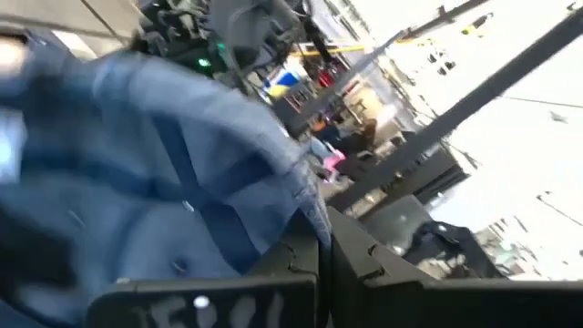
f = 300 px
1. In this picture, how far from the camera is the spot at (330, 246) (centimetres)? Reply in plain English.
From the lens, the spot at (330, 246) is about 8 centimetres away.
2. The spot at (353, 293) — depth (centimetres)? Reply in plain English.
Measured from the camera, the spot at (353, 293) is 7 centimetres away.
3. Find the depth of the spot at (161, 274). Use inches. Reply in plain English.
The distance from the camera to the spot at (161, 274) is 5 inches.
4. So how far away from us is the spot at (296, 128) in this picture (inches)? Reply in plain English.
From the lens, the spot at (296, 128) is about 43 inches away.
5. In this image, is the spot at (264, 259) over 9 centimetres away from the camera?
No
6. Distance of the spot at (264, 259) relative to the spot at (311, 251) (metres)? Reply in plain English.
The vector from the spot at (311, 251) to the spot at (264, 259) has a length of 0.01 metres.
